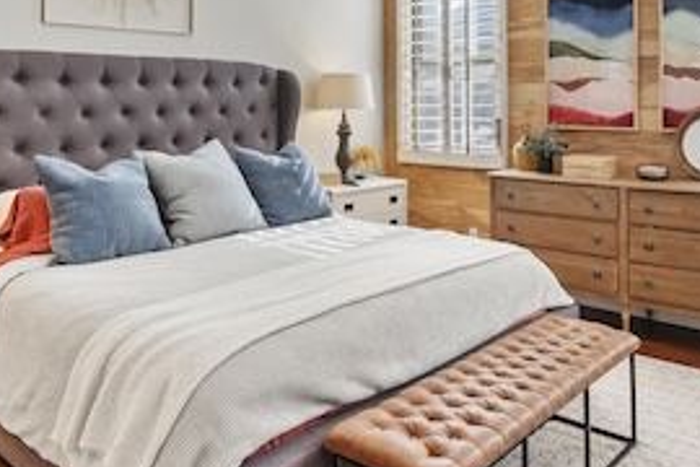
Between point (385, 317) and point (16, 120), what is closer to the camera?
point (385, 317)

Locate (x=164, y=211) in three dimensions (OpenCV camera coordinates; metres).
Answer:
(-0.80, -0.12, 3.21)

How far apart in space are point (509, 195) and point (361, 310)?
7.14 feet

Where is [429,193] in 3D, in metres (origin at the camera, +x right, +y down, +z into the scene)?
(0.58, -0.32, 5.18)

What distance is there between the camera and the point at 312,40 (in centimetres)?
472

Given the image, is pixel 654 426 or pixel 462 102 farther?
pixel 462 102

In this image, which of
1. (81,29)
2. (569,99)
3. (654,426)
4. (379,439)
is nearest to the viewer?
(379,439)

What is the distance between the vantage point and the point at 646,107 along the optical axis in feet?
13.0

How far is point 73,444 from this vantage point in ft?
6.90

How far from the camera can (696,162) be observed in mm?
3723

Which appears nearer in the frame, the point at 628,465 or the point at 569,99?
the point at 628,465

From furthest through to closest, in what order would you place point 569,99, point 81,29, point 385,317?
point 569,99 > point 81,29 > point 385,317

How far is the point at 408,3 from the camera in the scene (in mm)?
5063

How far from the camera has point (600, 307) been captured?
14.2 feet

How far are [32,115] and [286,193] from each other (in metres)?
1.22

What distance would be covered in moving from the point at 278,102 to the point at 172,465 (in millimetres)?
2964

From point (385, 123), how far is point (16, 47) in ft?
8.84

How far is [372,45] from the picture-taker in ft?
17.0

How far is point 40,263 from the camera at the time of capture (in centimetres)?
278

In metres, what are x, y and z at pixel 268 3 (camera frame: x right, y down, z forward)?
(-0.51, -1.47, 4.41)

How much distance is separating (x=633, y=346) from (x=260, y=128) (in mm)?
2578

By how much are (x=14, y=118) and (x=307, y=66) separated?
78.5 inches

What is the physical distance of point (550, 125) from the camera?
437cm
